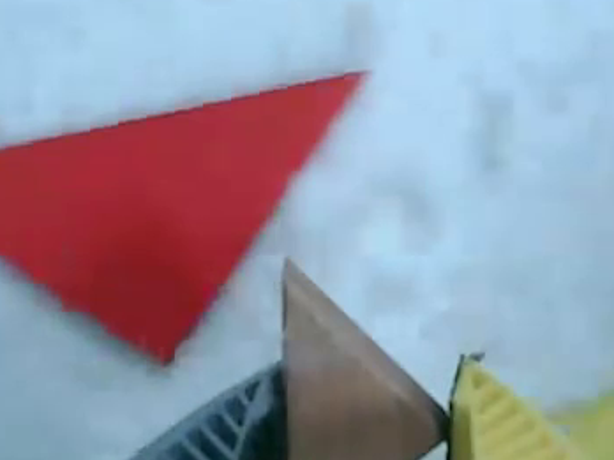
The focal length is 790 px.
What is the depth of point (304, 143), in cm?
16.6
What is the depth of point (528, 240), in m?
0.17
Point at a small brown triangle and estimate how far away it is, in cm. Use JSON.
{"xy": [366, 422], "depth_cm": 11.8}
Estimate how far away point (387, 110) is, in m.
0.17
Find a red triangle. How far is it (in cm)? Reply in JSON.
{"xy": [134, 215], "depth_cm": 16.8}
